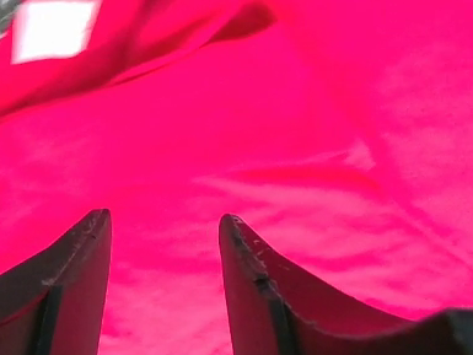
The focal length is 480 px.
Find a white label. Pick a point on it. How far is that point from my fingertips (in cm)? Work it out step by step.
Where the fingertips would meet: at (165, 224), depth ≈ 14.9 cm
White label: at (53, 25), depth ≈ 21.0 cm
Forward = object depth - fingertip depth = 21.0 - 14.9 = 6.1 cm
Right of the fingertips ≈ -5.0 cm
Down from the fingertips ≈ -7.9 cm
Straight-line distance = sqrt(forward^2 + right^2 + down^2) = sqrt(6.1^2 + (-5.0)^2 + (-7.9)^2) = 11.2 cm
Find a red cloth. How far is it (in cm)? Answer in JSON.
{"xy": [296, 70], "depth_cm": 24.9}
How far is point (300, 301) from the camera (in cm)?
8.0
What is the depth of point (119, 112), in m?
0.236
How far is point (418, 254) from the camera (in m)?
0.343
